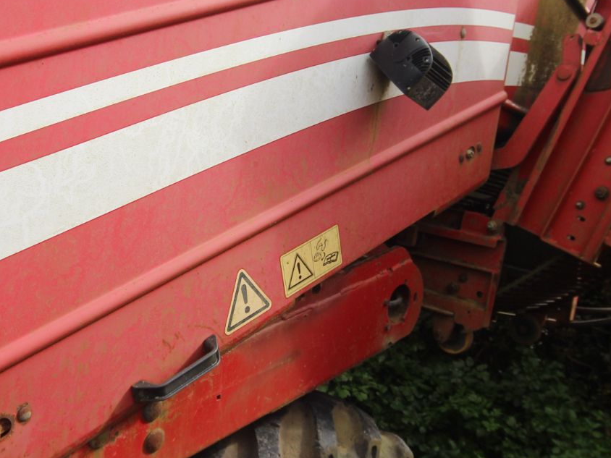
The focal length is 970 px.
Prompt: Check if the black handle seen at [181, 376] is closer to camera than the black plastic sensor housing.
Response: yes

Prompt: How much distance separates the camera from the point at [28, 219]? (in centimeters)
Response: 149

Prompt: What's the range from the camera to the point at [567, 111]? (in centimeters)
Response: 253

Prompt: depth of the point at [108, 315]
(in centimeters)
Response: 162

